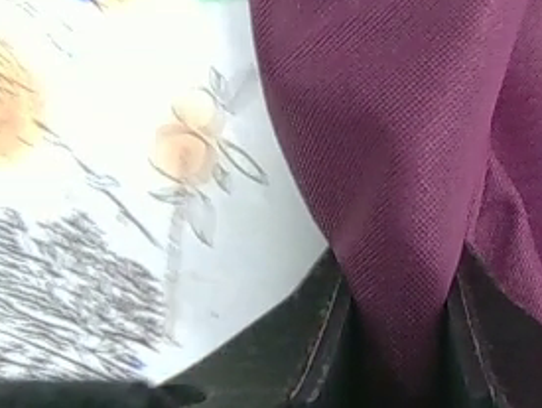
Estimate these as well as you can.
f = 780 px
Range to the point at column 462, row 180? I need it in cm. 11.2
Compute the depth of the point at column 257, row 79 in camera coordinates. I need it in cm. 15.0
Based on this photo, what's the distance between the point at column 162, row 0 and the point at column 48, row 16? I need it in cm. 2.3
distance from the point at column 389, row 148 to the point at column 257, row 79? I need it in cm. 4.7
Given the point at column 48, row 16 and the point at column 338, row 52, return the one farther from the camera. point at column 48, row 16
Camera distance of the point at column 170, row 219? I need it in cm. 16.3
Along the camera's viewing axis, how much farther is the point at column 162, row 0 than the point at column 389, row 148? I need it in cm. 3.9
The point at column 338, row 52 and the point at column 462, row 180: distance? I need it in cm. 2.7
